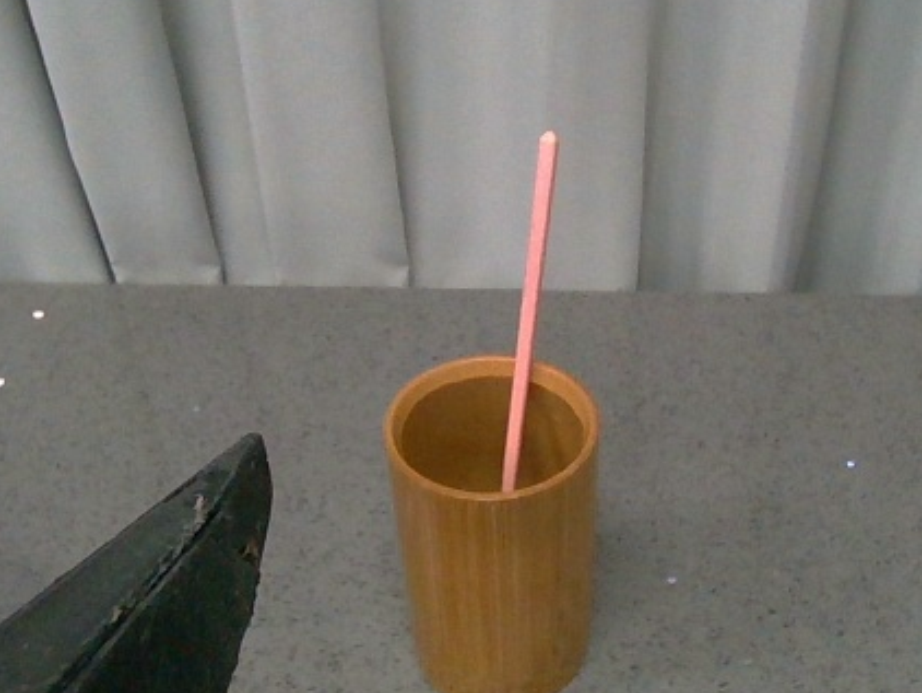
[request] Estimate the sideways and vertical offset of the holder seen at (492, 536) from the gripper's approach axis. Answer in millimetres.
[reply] Shift 25 mm left and 173 mm down.
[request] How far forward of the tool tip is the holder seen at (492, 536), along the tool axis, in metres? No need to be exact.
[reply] 0.15 m forward.
